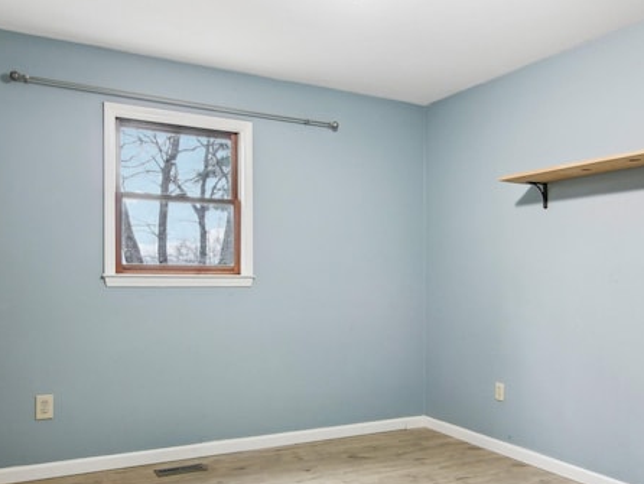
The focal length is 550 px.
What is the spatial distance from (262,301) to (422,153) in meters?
1.73

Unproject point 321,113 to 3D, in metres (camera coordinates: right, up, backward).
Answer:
(-0.01, 0.90, -3.91)

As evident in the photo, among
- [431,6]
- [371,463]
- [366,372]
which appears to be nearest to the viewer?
[431,6]

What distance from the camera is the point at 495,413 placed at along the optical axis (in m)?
3.60

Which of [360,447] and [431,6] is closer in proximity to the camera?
[431,6]

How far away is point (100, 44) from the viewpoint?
10.4ft

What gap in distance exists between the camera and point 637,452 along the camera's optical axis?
2791mm

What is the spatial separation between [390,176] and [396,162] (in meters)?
0.13

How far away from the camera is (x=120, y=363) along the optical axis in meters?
3.17

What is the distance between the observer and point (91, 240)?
313 cm

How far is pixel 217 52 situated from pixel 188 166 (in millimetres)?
712

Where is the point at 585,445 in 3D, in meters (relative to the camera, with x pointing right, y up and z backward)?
(1.44, -1.12, -3.04)

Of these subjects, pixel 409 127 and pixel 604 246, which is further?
pixel 409 127

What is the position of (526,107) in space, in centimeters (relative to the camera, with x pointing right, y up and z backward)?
(127, 83, -352)

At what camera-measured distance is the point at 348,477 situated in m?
3.06

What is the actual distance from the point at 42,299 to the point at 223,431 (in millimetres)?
1344

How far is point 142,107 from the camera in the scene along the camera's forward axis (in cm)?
330

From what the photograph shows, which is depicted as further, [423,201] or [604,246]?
[423,201]

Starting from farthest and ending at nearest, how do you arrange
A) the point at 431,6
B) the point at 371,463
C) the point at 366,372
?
the point at 366,372
the point at 371,463
the point at 431,6

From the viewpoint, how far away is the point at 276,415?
362 centimetres

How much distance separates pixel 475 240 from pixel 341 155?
3.64 ft

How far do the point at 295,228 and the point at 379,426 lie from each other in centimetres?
156

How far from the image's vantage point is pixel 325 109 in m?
3.93
